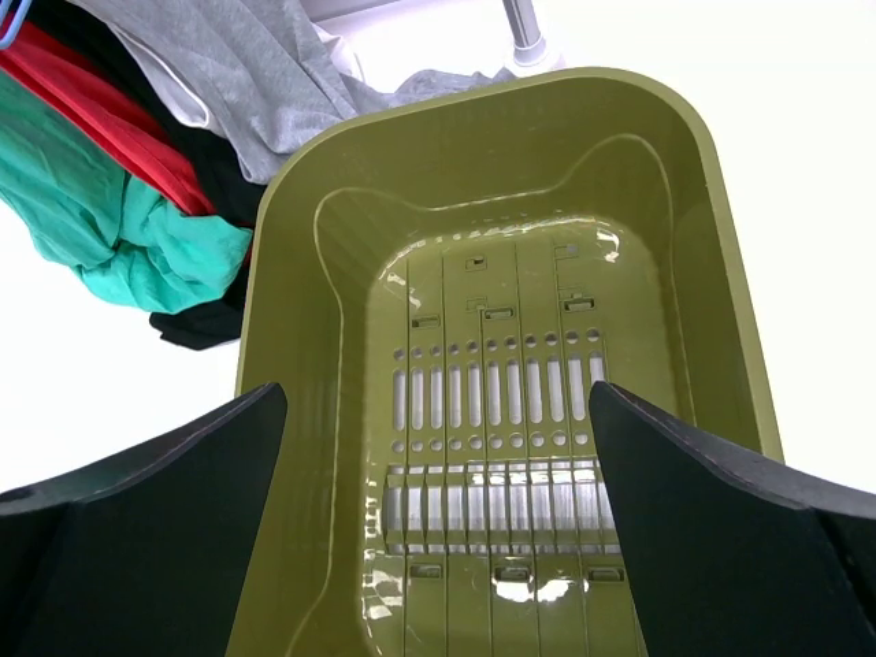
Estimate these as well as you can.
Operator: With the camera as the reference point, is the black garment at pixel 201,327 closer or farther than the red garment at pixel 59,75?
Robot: Farther
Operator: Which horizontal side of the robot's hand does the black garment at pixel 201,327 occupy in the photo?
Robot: Left
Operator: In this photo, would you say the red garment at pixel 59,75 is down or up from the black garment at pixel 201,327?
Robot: Up
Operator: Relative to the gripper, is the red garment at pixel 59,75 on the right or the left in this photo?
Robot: Left
